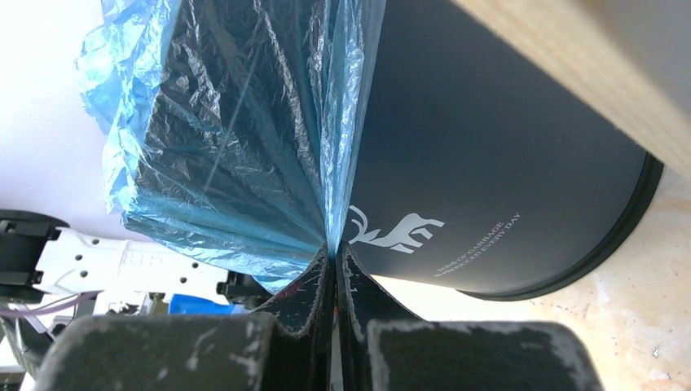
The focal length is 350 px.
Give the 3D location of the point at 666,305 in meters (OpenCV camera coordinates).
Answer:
(0.178, 0.060, 0.194)

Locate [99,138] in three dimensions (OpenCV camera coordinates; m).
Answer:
(-0.406, -0.097, 0.575)

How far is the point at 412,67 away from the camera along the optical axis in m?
0.116

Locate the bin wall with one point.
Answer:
[505,155]

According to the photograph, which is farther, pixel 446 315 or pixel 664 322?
pixel 446 315

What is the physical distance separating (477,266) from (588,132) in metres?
0.087

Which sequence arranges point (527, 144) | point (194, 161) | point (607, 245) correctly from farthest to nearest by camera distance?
point (607, 245)
point (527, 144)
point (194, 161)

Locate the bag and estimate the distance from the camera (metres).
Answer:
[245, 138], 0.127 metres

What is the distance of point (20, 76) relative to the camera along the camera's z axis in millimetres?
498

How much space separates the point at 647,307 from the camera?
0.658 feet

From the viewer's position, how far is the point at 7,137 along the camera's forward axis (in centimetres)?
52.3

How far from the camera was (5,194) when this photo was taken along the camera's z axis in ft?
1.830

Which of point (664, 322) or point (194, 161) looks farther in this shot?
point (664, 322)

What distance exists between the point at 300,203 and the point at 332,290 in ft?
0.152

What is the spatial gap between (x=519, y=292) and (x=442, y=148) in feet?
0.558

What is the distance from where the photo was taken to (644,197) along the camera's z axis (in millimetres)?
204

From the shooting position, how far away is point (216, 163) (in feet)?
0.421

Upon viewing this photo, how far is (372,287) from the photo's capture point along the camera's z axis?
0.303 feet

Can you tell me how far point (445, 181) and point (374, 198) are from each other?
0.102 feet
